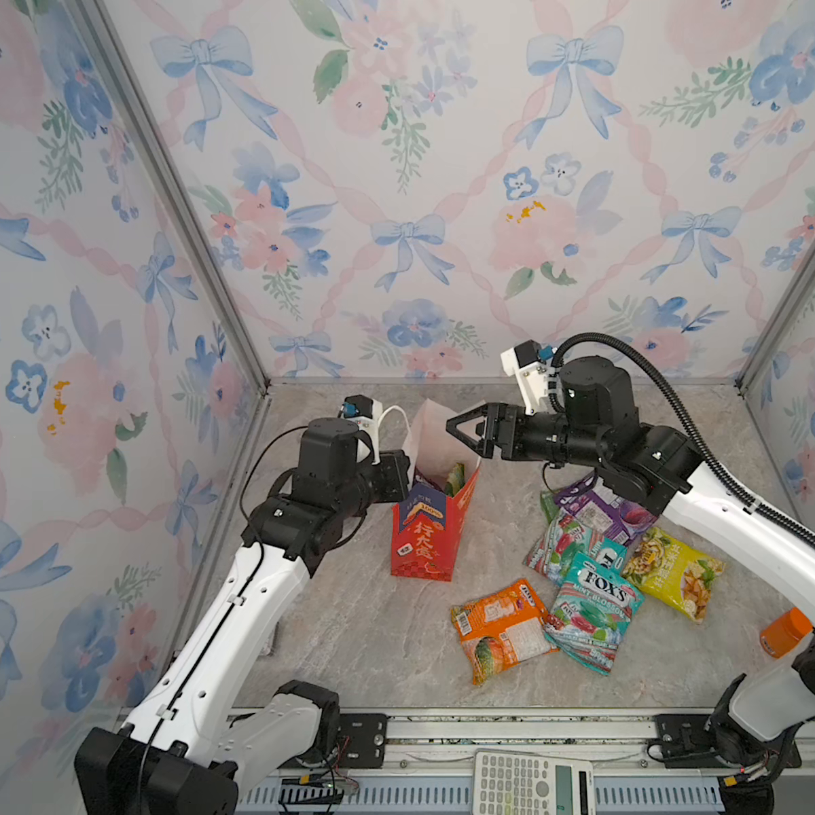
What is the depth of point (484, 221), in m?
0.967
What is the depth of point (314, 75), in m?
0.784
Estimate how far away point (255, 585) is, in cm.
47.3
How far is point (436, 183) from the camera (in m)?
0.913
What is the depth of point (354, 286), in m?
1.066
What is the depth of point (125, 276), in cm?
78.4
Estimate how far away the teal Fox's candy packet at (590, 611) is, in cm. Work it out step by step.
Real size ~ 17.8 cm
Opposite edges: (569, 658), (610, 564)
Apparent size = sqrt((610 - 569)**2 + (658 - 564)**2) = 103 px
Focal length ~ 510 px
Depth = focal length * real size / apparent size = 510 * 17.8 / 103 = 88.1 cm
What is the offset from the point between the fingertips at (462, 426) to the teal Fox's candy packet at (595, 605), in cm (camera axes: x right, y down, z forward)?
21.8, 29.8, 18.0
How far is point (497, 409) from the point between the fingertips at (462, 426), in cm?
10.0
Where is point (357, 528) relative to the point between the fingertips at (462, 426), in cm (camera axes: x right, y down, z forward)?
-13.9, 13.4, -0.3
